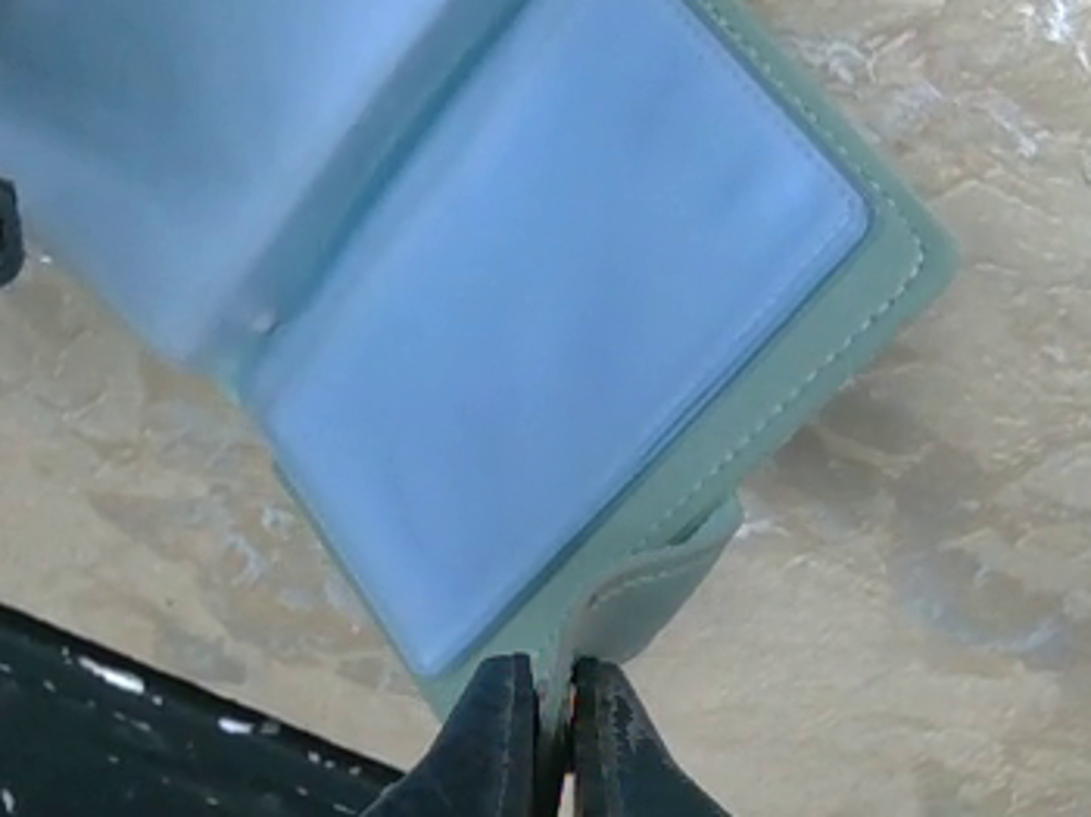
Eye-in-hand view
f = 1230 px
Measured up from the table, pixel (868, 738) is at 0 centimetres.
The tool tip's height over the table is 7 centimetres.
